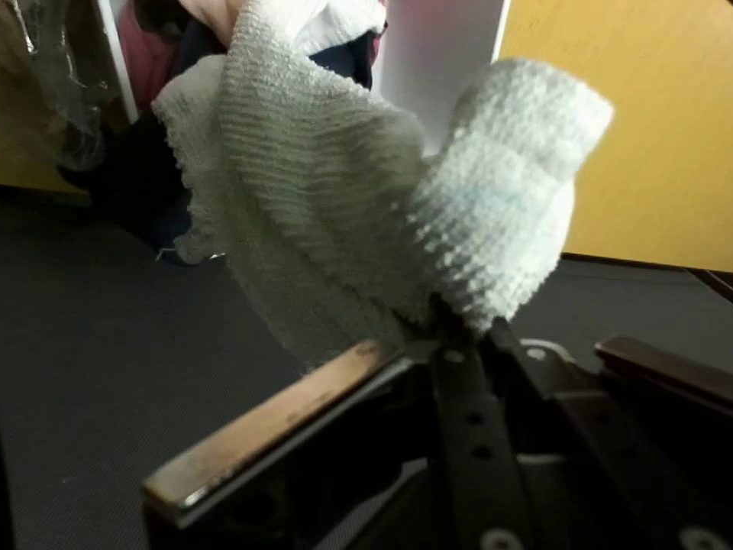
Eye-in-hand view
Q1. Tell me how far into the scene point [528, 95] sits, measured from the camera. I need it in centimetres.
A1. 14.1 centimetres.

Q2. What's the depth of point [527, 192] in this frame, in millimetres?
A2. 142 millimetres.

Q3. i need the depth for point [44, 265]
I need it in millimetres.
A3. 497 millimetres.

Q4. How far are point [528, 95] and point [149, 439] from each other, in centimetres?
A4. 35.9 centimetres.

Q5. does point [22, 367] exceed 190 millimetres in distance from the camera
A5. Yep.

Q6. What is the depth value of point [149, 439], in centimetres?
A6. 39.6 centimetres.

